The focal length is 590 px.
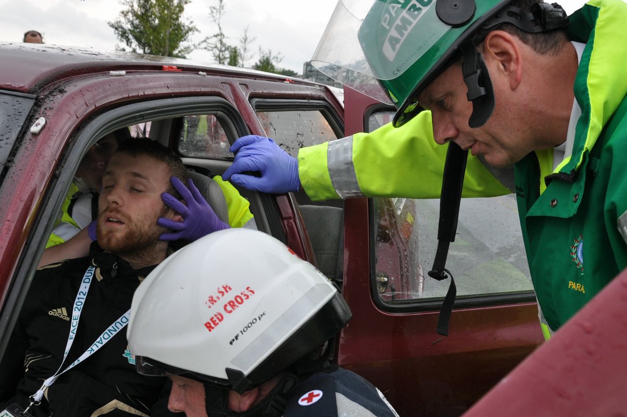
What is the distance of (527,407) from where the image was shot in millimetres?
741

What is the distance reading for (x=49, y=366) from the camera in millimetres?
1941

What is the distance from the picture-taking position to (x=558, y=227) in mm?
1584

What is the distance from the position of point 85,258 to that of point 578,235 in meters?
1.79

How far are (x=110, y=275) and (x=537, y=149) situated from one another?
1.51m

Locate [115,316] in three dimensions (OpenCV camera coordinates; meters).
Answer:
(-0.70, 0.38, 2.03)

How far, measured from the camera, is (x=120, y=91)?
1.52 metres

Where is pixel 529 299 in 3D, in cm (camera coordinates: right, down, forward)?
(94, 40, 260)

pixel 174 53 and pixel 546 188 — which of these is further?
pixel 174 53

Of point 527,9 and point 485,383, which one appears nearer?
point 527,9

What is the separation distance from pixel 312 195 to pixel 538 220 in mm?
965

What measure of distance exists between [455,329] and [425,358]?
0.19 m

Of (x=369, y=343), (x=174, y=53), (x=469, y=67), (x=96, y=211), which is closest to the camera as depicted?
(x=469, y=67)

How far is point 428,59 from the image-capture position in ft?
5.43

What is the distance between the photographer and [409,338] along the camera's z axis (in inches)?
88.3

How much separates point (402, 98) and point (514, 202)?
1266 mm

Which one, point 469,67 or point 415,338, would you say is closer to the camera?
point 469,67

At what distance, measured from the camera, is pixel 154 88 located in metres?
1.70

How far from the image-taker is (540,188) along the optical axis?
1823mm

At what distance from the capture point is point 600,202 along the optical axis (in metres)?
1.44

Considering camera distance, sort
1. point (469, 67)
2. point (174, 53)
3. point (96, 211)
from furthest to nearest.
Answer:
point (174, 53)
point (96, 211)
point (469, 67)

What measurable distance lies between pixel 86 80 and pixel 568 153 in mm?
1256

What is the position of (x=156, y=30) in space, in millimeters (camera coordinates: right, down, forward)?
(-3642, -4100, 13590)
